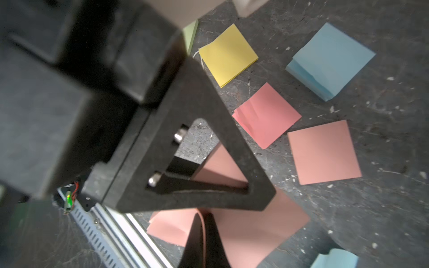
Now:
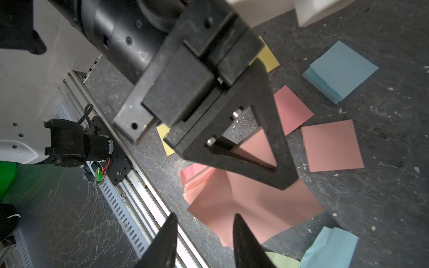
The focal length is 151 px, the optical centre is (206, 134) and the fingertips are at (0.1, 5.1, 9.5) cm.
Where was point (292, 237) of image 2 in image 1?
[284, 259]
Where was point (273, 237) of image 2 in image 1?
[262, 261]
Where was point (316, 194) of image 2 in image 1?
[308, 209]
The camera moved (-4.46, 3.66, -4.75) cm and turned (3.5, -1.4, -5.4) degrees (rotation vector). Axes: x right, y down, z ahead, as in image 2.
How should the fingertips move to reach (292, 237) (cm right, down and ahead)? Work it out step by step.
Same point in image 1: (284, 259)
Lens distortion: small
Corrected for the turn = (284, 259) rotated by (-3.5, 1.4, 5.4) degrees = (280, 285)
Parallax in y = 285 - 237 = 48 px
Pixels from centre = 285 - 134 = 151 px
Depth = (focal length * move down - pixels from centre * move ahead) / parallax = (151 * 3.66 - 151 * (-4.75)) / 48 = (552.66 - (-717.25)) / 48 = 1269.91 / 48 = 26.5 cm
Right of the camera: about 15.3 cm
Down from the camera: about 17.0 cm
From the fingertips = (right, down, depth) - fingertips = (15.3, 17.0, 26.5) - (0.1, 5.1, 9.5) = (15.2, 11.9, 17.0) cm
Would the fingertips close on that exact spot? no
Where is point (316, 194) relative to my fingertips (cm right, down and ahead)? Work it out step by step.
Same point in image 1: (308, 209)
Lens distortion: small
Corrected for the turn = (308, 209) rotated by (-3.5, 1.4, 5.4) degrees = (309, 232)
Parallax in y = 232 - 194 = 38 px
Pixels from centre = 232 - 134 = 98 px
Depth = (focal length * move down - pixels from centre * move ahead) / parallax = (151 * 3.66 - 98 * (-4.75)) / 38 = (552.66 - (-465.5)) / 38 = 1018.16 / 38 = 26.8 cm
Right of the camera: about 19.6 cm
Down from the camera: about 10.0 cm
From the fingertips = (right, down, depth) - fingertips = (19.6, 10.0, 26.8) - (0.1, 5.1, 9.5) = (19.5, 4.9, 17.3) cm
Would the fingertips close on that exact spot? no
